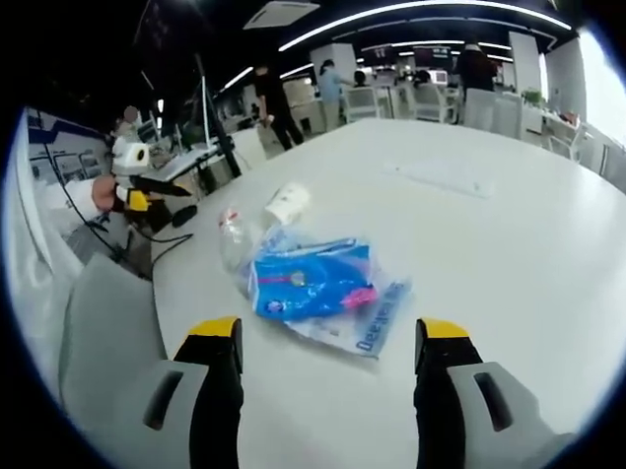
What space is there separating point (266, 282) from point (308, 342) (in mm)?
83

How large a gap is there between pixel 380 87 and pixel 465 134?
9.385 ft

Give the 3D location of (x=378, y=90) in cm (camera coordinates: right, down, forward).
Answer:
(98.7, -224.5, 257.0)

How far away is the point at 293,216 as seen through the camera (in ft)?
1.234

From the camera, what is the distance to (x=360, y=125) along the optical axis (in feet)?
3.015

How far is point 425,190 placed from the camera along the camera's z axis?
1.210ft

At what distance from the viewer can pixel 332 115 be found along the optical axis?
3236 millimetres

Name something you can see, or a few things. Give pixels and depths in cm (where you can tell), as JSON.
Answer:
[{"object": "bottle", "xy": [231, 242], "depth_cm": 33.0}, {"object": "blue packet", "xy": [311, 281], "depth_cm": 23.1}, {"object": "table", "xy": [509, 234]}]

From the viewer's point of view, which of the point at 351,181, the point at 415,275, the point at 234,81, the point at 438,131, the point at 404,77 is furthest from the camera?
the point at 234,81

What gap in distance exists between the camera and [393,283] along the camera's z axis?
220 millimetres

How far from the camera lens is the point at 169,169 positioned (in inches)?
24.35

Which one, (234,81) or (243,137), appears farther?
(234,81)

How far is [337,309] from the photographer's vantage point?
20.5 centimetres

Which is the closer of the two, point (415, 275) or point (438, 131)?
point (415, 275)

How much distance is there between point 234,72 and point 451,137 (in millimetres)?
5367

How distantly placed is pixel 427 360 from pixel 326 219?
324 mm

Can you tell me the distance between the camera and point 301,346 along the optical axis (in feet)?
0.685

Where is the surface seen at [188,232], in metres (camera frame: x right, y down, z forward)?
(-0.337, -0.004, 0.496)
